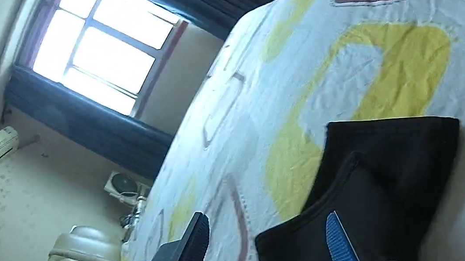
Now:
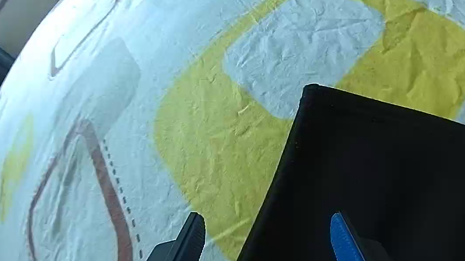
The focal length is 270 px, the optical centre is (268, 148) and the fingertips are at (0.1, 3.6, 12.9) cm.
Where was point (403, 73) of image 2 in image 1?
[392, 91]
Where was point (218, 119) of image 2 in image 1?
[294, 156]
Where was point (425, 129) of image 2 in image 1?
[393, 131]
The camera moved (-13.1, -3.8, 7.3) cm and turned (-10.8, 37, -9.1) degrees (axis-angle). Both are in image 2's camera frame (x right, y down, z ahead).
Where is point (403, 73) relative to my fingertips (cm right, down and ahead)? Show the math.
Same point in image 1: (392, 91)
Lens distortion: large, but it has little effect on this depth
With the camera's turn undone = (392, 91) rotated by (10.8, -37, 9.1) degrees = (222, 47)
Shift in x = 222 - 403 = -181 px
Pixels from centre = 222 - 268 = -46 px
Depth = (focal length * move right - pixels from centre * move ahead) / shift = (270 * (-13.1) - (-46) * 7.3) / (-181) = (-3537 - (-335.8)) / (-181) = -3201.2 / (-181) = 17.7 cm
Right of the camera: about 10.0 cm
Down from the camera: about -5.7 cm
Offset = (right, down, depth) - fingertips = (10.0, -5.7, 17.7) - (0.1, 3.6, 12.9) = (9.9, -9.3, 4.8) cm
Between the fingers? no
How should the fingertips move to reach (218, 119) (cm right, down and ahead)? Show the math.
Same point in image 1: (294, 156)
Lens distortion: small
With the camera's turn undone = (294, 156) rotated by (10.8, -37, 9.1) degrees = (105, 89)
Shift in x = 105 - 218 = -113 px
Pixels from centre = 105 - 268 = -163 px
Depth = (focal length * move right - pixels from centre * move ahead) / shift = (270 * (-13.1) - (-163) * 7.3) / (-113) = (-3537 - (-1189.9)) / (-113) = -2347.1 / (-113) = 20.8 cm
Right of the camera = (x - centre x) * depth / focal length = (218 - 268) * 20.8 / 270 = -3.9 cm
Down from the camera = (y - centre y) * depth / focal length = (119 - 148) * 20.8 / 270 = -2.2 cm
Offset = (right, down, depth) - fingertips = (-3.9, -2.2, 20.8) - (0.1, 3.6, 12.9) = (-4.0, -5.8, 7.9) cm
Between the fingers? no
